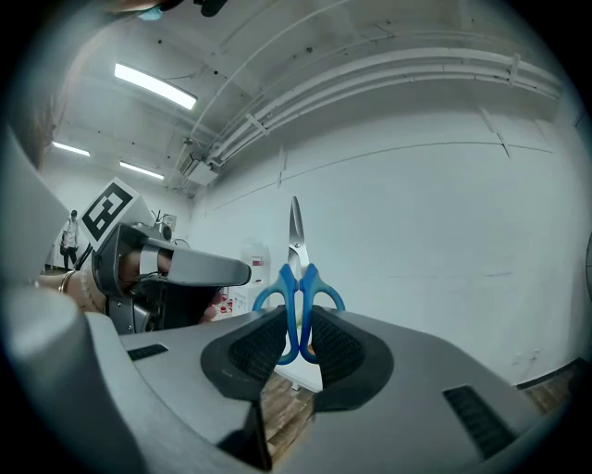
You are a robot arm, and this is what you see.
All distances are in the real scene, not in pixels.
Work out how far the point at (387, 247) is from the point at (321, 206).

0.70 m.

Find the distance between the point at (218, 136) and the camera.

2.07 m.

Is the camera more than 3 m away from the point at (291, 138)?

No.

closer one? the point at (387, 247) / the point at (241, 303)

The point at (387, 247).

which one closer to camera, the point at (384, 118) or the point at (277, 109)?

The point at (384, 118).

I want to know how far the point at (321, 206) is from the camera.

1.35 m.

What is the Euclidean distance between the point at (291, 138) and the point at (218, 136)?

1.46 m.

